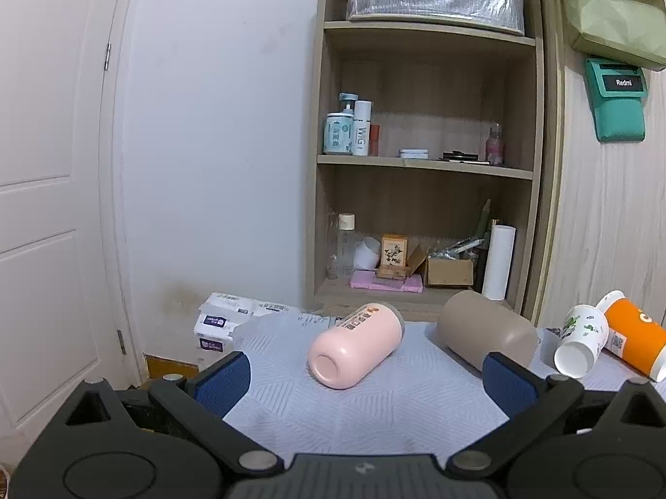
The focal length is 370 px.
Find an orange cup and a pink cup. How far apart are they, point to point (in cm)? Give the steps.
Orange cup: pixel (638, 339), depth ≈ 37.3 cm
Pink cup: pixel (351, 348), depth ≈ 34.3 cm
Difference across the image ≈ 37.5 cm
Depth difference = 37.3 − 34.3 = 3.0 cm
Distance = √(difference across the image² + depth difference²) = √(37.5² + 3.0²) = 37.6 cm
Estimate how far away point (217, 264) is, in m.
1.228
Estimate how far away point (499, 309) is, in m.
0.393
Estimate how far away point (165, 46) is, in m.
1.001
